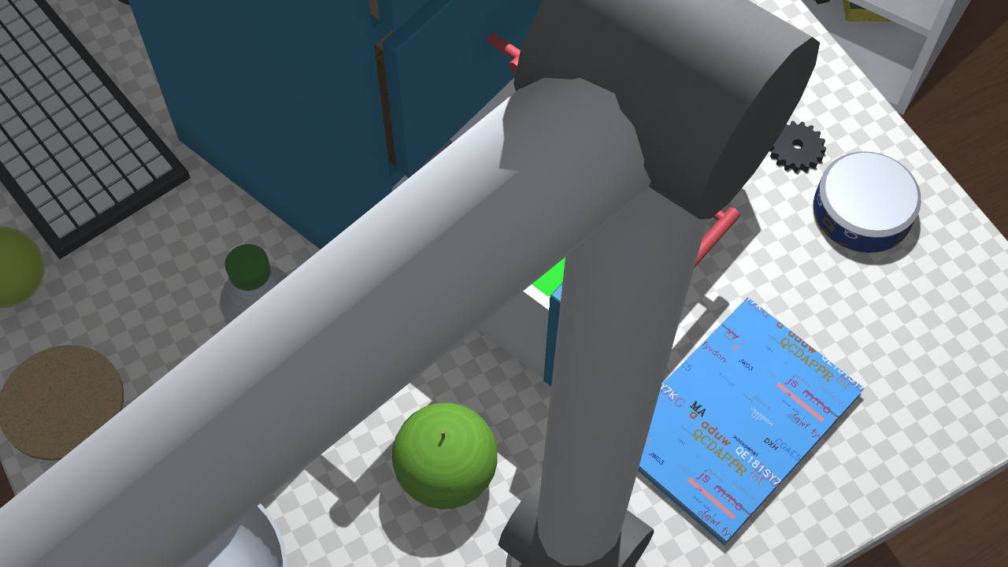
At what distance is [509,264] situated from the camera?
452 mm

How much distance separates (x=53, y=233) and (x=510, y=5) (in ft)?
1.506

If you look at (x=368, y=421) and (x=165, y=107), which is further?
(x=165, y=107)

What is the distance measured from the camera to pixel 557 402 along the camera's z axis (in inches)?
27.28

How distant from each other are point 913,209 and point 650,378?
0.567 metres

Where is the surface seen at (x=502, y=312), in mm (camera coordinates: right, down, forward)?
(-2, 22, 1031)

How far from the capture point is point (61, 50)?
1.224 m

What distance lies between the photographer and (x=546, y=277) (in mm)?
1067

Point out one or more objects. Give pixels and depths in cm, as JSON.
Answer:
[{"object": "gear", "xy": [802, 154], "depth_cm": 118.2}, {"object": "can", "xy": [866, 201], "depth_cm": 112.9}]

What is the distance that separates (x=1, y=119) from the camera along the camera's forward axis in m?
1.185

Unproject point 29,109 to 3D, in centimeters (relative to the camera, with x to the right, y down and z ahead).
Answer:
(-41.8, -15.3, 119.0)

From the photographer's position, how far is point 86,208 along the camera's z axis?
1.142m

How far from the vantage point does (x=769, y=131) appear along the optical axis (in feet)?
1.560

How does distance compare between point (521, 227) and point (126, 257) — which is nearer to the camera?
point (521, 227)

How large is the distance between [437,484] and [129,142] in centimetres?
43.1

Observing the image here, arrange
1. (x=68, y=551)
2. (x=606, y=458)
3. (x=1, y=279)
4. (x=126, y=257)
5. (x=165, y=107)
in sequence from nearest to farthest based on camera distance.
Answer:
1. (x=68, y=551)
2. (x=606, y=458)
3. (x=1, y=279)
4. (x=126, y=257)
5. (x=165, y=107)

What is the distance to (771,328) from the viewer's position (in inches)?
43.24

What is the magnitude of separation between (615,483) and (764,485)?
314mm
